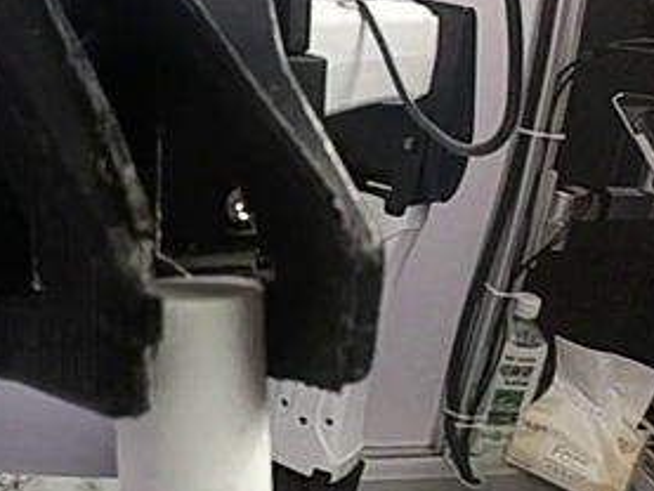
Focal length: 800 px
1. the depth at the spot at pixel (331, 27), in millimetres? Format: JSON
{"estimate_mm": 347}
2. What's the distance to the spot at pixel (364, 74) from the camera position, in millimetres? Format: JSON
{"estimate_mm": 370}
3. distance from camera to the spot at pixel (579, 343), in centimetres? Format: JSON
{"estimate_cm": 86}
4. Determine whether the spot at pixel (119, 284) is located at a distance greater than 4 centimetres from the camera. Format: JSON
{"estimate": true}
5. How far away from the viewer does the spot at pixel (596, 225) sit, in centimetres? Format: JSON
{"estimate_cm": 82}
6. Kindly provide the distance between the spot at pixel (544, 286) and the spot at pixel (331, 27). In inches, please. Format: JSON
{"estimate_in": 21}
